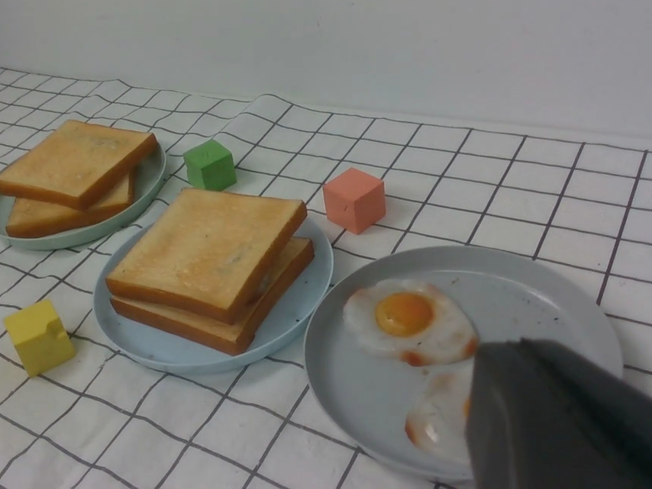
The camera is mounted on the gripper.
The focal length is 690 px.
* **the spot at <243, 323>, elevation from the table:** 1.9 cm
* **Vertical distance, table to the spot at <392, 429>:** 0.0 cm
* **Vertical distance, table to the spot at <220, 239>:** 4.5 cm
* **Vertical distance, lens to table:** 35.9 cm
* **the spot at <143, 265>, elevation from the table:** 3.9 cm
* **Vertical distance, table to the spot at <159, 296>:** 3.4 cm
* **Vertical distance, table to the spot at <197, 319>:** 2.0 cm
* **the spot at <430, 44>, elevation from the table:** 7.6 cm
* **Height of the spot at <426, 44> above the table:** 7.5 cm
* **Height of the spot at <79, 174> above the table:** 3.8 cm
